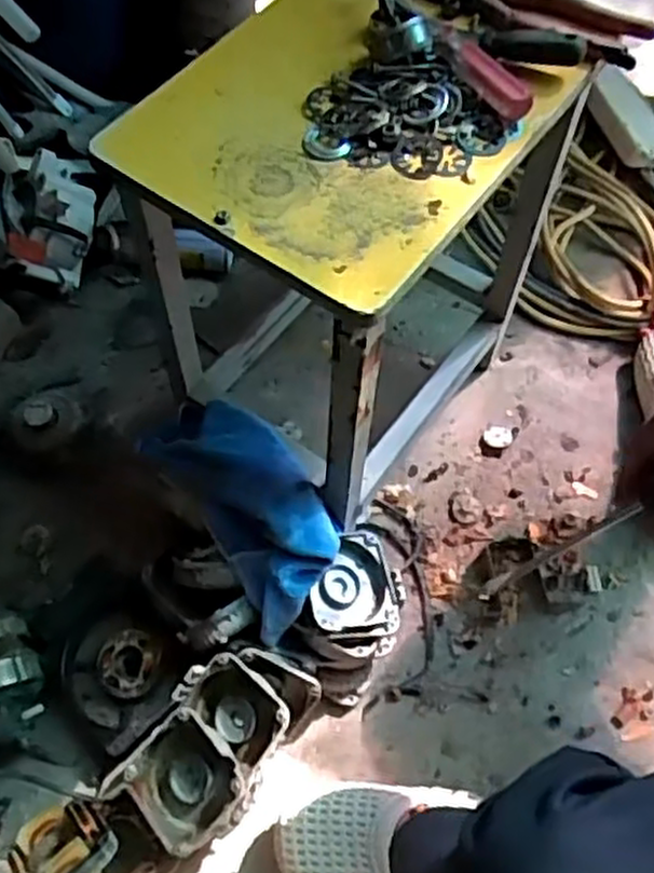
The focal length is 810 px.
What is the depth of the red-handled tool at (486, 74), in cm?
54.8
